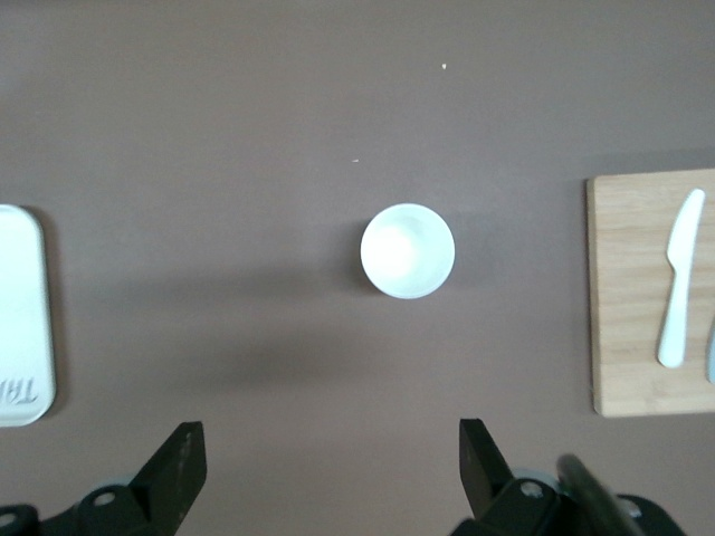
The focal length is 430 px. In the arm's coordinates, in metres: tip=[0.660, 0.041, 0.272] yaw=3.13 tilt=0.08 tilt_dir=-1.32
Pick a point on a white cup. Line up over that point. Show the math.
White cup: at (408, 242)
Where the gripper would land: (352, 319)
Error right in the picture ~ 0.053 m
Error up in the picture ~ 0.076 m
Picture right, in the arm's axes = (cos(yaw), sin(yaw)) = (cos(3.13), sin(3.13)) = (-1.000, 0.012)
Picture up, in the arm's axes = (-sin(yaw), cos(yaw)) = (-0.012, -1.000)
Move = error right * picture right + error up * picture up = 0.053 * (-1.000, 0.012) + 0.076 * (-0.012, -1.000) = (-0.054, -0.075) m
Goal = tip + move = (0.660, 0.041) + (-0.054, -0.075) = (0.606, -0.034) m
Distance to move = sqrt((-0.054)**2 + (-0.075)**2) = 0.092 m
Lined up to begin with (within 0.02 m)? 0.092 >= 0.02, so no
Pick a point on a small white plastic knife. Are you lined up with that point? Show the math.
Small white plastic knife: at (682, 245)
Where the gripper would land: (352, 319)
Error right in the picture ~ 0.319 m
Error up in the picture ~ 0.071 m
Picture right, in the arm's axes = (cos(yaw), sin(yaw)) = (cos(3.13), sin(3.13)) = (-1.000, 0.012)
Picture up, in the arm's axes = (-sin(yaw), cos(yaw)) = (-0.012, -1.000)
Move = error right * picture right + error up * picture up = 0.319 * (-1.000, 0.012) + 0.071 * (-0.012, -1.000) = (-0.320, -0.067) m
Goal = tip + move = (0.660, 0.041) + (-0.320, -0.067) = (0.340, -0.026) m
Distance to move = sqrt((-0.320)**2 + (-0.067)**2) = 0.327 m
Lined up (within 0.02 m)? 0.327 >= 0.02, so no
